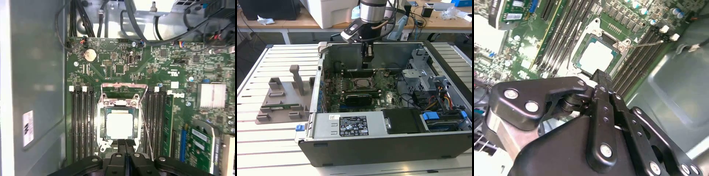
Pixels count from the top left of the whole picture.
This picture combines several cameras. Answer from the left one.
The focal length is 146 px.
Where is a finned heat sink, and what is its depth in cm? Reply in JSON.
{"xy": [212, 95], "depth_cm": 24.9}
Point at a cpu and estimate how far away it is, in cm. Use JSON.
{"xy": [119, 125], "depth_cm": 24.6}
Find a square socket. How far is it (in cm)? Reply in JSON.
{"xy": [102, 121], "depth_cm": 25.0}
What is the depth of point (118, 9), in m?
0.253
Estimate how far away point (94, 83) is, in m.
0.247
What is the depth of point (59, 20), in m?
0.210
